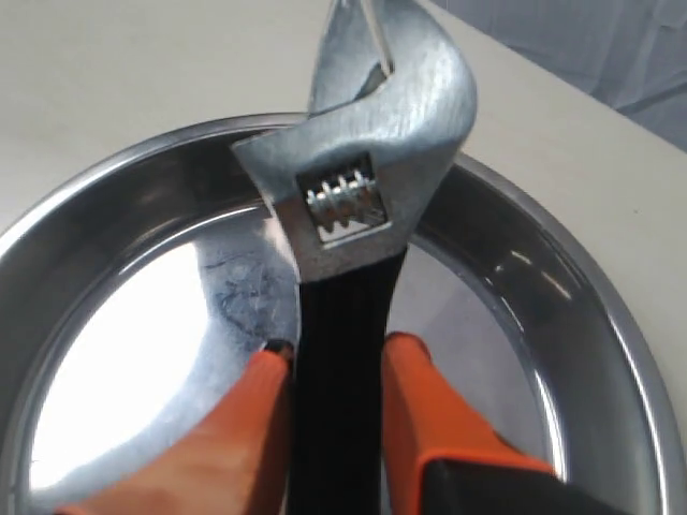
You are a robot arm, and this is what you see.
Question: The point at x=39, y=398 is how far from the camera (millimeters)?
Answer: 193 mm

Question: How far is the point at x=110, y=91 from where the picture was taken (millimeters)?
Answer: 270 mm

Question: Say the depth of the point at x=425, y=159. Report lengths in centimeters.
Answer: 10 cm

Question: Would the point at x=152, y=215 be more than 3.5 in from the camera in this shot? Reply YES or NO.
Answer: YES

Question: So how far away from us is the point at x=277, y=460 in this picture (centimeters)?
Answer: 10 cm

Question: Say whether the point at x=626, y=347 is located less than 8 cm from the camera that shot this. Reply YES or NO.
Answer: NO

